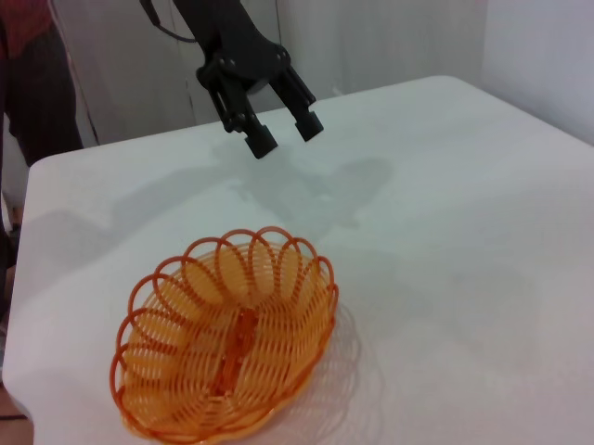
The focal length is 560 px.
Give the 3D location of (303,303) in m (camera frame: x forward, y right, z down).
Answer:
(0.421, 0.000, 0.060)

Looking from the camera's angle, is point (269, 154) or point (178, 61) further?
point (178, 61)

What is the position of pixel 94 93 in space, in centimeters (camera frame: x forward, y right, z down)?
(186.4, -68.8, -43.2)

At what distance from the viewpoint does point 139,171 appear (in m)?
0.662

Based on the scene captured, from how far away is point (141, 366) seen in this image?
15.29 inches

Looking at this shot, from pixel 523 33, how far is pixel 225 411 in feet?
2.100

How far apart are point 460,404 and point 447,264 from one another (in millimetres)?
146

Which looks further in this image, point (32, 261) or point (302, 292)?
point (32, 261)

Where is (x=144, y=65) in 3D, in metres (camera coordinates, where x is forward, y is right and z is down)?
(1.799, -0.505, -0.506)

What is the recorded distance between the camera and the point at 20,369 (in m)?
0.411

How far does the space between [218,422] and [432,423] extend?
0.133 meters

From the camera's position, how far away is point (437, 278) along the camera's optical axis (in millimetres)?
467

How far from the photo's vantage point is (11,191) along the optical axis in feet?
6.412

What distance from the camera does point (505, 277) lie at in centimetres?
46.3

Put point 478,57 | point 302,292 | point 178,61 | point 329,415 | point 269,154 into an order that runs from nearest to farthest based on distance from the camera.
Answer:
point 329,415 < point 302,292 < point 269,154 < point 478,57 < point 178,61

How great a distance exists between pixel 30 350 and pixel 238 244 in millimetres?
189

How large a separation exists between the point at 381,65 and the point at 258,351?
95.7 cm

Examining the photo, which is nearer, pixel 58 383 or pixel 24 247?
pixel 58 383

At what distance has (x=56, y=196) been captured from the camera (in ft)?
2.050

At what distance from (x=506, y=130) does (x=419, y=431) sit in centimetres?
45.9

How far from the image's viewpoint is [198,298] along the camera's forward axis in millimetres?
445

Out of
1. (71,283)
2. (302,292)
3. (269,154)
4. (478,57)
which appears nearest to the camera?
(302,292)

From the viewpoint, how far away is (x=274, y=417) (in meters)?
0.361
